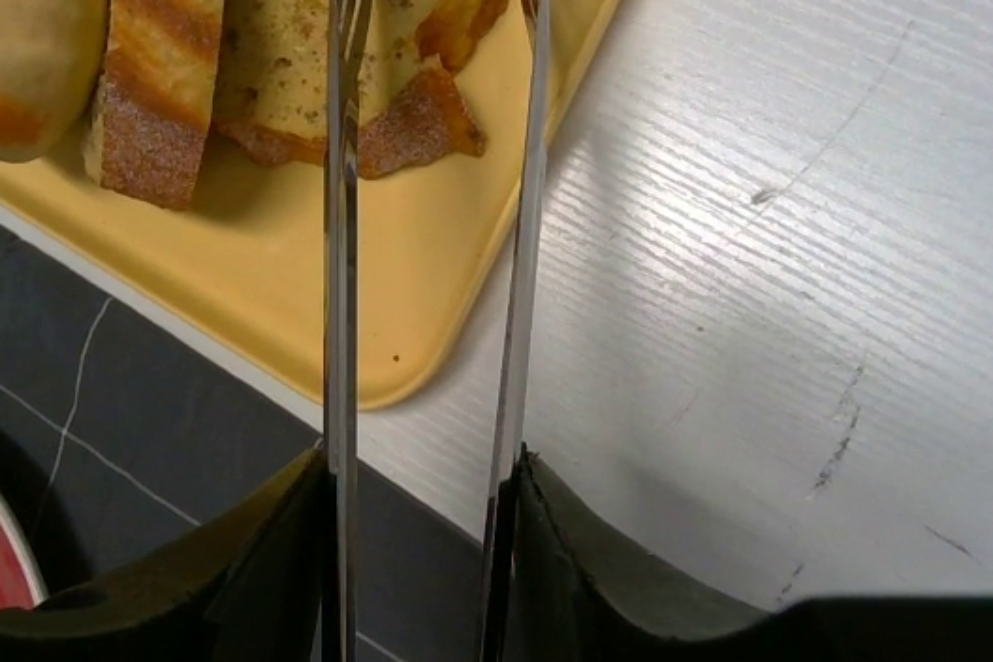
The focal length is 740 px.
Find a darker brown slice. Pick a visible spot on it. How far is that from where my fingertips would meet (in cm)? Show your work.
Where the fingertips would meet: at (422, 467), depth ≈ 14.9 cm
Darker brown slice: at (157, 64), depth ≈ 18.0 cm
Ahead = object depth − fingertip depth = 18.0 − 14.9 = 3.1 cm
Right of the fingertips ≈ -6.7 cm
Down from the fingertips ≈ -9.6 cm
Total distance = √(ahead² + right² + down²) = √(3.1² + (-6.7)² + (-9.6)²) = 12.1 cm
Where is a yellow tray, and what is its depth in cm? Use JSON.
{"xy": [269, 262], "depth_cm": 23.6}
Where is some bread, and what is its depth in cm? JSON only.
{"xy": [288, 40], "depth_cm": 20.3}
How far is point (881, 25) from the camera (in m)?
0.173
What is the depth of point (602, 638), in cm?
6.5
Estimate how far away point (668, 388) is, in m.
0.198
